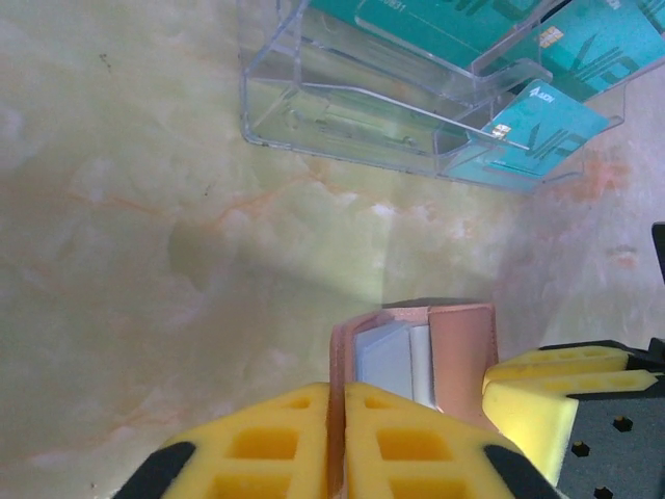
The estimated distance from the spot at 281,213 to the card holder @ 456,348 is 3.9 inches.
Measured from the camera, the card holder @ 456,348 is 7.0 inches away.
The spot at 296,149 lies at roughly 5.7 inches from the camera.
